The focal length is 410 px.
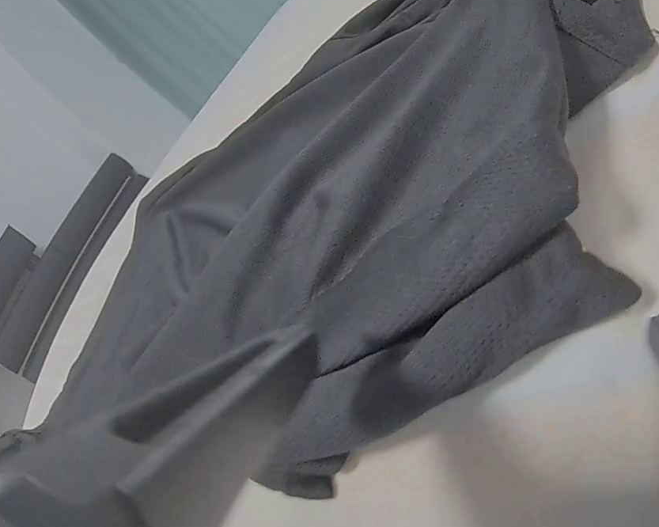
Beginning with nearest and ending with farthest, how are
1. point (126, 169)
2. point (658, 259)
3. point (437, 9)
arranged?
point (658, 259) → point (437, 9) → point (126, 169)

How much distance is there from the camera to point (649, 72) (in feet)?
0.303

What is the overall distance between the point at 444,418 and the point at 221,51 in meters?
2.305

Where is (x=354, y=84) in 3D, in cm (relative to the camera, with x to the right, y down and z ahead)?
(1.3, -11.9, 26.4)

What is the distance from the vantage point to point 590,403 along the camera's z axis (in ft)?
0.263

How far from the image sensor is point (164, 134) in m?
2.403

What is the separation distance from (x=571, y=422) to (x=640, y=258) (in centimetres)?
4.2

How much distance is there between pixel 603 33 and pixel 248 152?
0.311 meters

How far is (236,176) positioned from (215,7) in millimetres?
1886

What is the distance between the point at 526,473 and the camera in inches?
3.32

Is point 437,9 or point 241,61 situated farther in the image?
point 241,61

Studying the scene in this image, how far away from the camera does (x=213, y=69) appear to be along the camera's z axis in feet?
7.057

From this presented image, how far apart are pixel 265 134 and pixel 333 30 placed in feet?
0.626

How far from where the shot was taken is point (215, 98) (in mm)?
920

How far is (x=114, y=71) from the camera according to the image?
2.209 meters

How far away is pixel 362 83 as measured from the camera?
257 millimetres

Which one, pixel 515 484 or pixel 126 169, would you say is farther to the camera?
pixel 126 169

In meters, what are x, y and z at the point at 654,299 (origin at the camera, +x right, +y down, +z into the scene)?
(0.070, 0.013, 0.075)

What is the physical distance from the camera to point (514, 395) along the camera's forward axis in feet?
0.314

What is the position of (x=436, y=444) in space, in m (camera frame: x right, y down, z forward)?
(0.025, 0.048, 0.107)

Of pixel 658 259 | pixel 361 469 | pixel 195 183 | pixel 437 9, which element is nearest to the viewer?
pixel 658 259

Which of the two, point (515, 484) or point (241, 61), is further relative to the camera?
point (241, 61)

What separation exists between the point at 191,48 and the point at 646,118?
2.414 m
